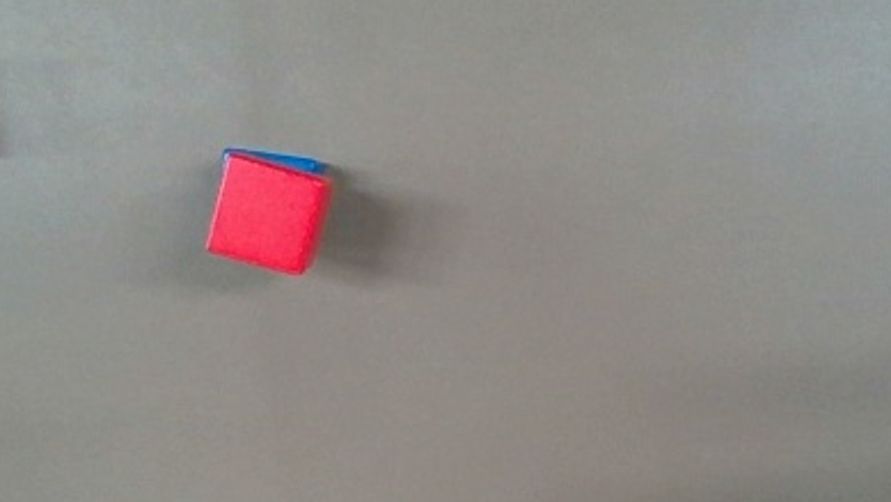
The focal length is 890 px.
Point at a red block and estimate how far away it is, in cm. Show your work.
Pixel: (266, 209)
Edges: (217, 200), (324, 221)
Size in the image = √((324 − 217)² + (221 − 200)²) = 109 px
Physical size ≈ 5.7 cm
Depth = focal length × physical size / size in the image = 890 × 5.7 / 109 = 46.5 cm
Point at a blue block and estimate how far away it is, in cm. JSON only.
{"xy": [312, 168], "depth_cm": 49.8}
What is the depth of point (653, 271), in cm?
53.6
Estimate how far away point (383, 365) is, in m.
0.551
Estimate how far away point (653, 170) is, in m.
0.523
